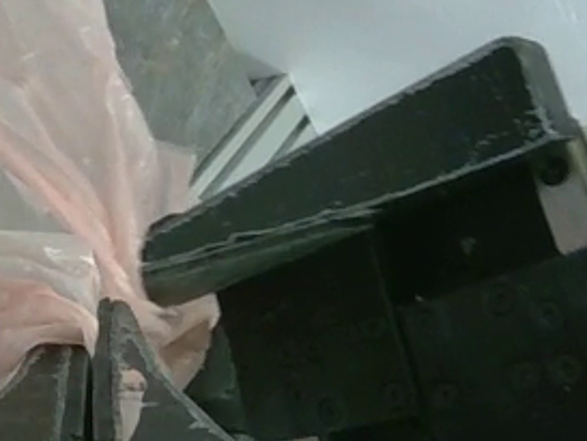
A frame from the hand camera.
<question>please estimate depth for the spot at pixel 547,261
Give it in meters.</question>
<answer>About 0.183 m</answer>
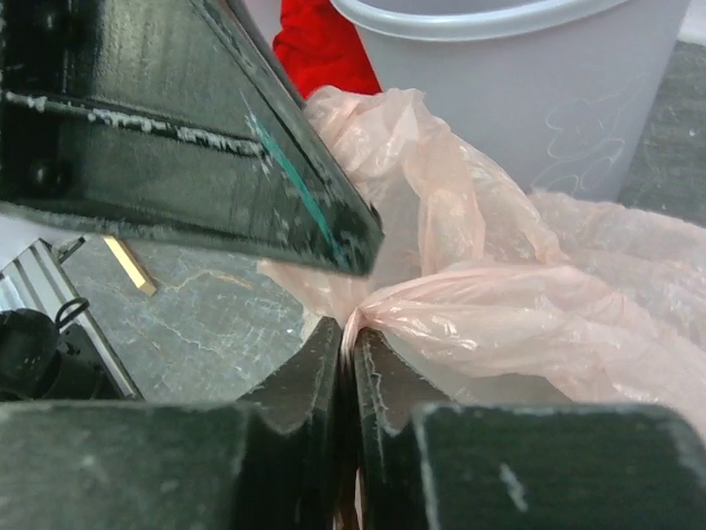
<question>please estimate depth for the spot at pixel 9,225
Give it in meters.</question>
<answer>About 0.693 m</answer>
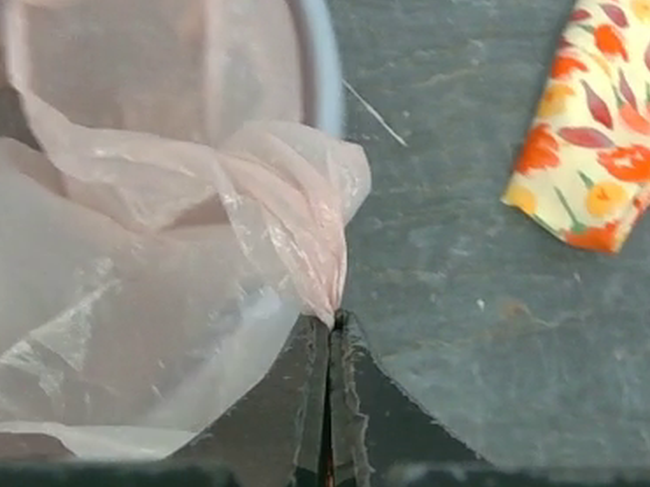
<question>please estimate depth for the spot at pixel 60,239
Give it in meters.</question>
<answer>About 0.212 m</answer>
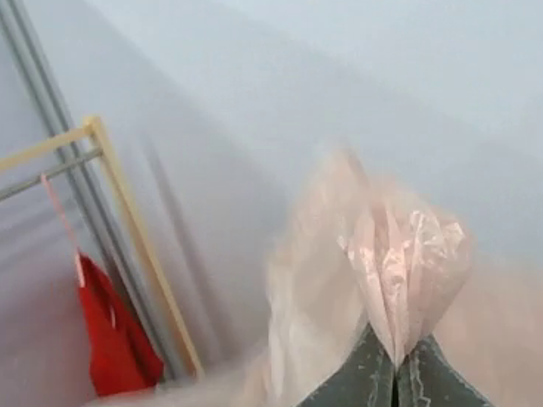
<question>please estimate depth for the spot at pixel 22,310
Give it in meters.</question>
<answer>About 0.984 m</answer>
